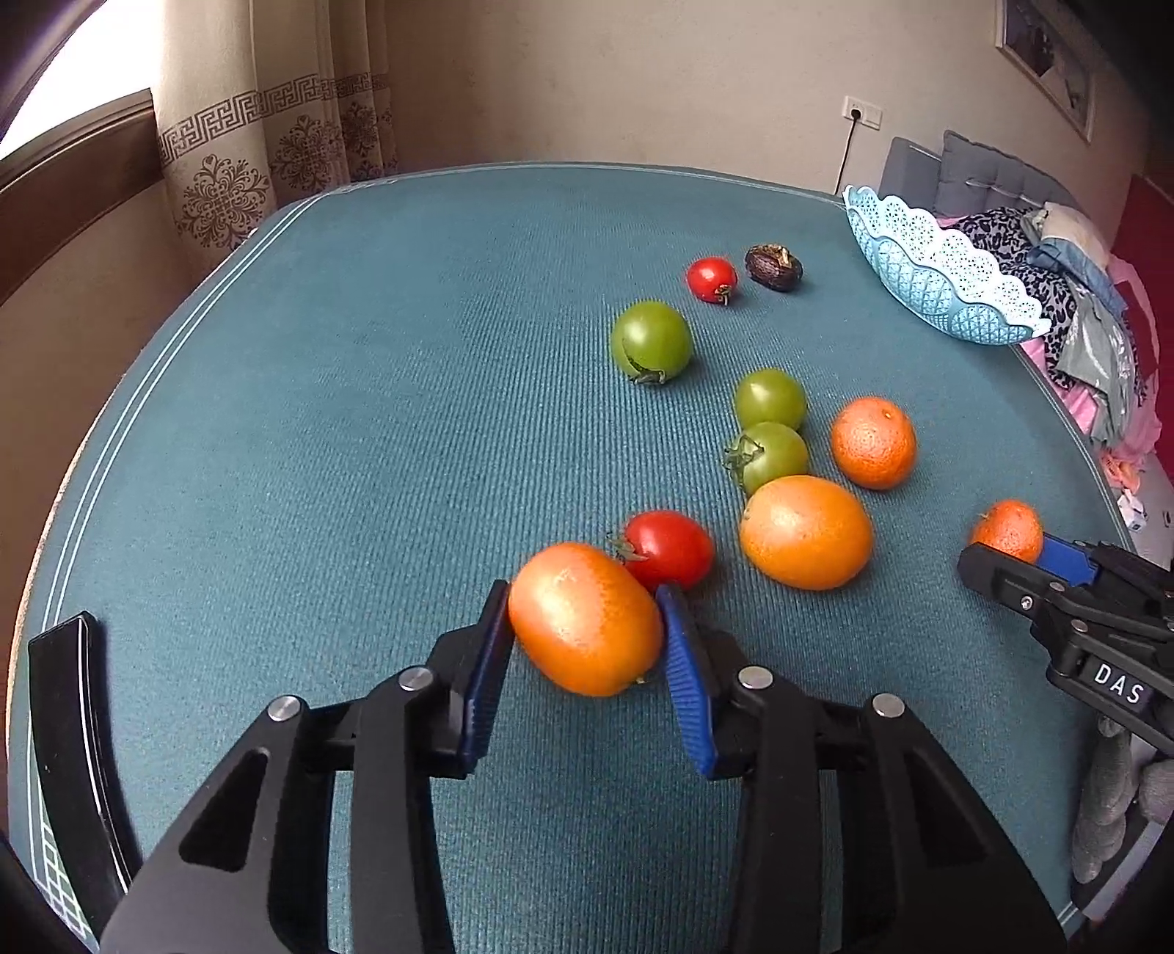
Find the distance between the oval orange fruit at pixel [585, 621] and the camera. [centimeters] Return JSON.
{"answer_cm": 9.8}
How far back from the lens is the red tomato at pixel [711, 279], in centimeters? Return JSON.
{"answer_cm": 22.9}
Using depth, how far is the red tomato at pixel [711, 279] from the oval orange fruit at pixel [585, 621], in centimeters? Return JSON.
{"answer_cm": 20.8}
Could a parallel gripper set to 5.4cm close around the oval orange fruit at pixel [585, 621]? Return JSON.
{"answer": true}
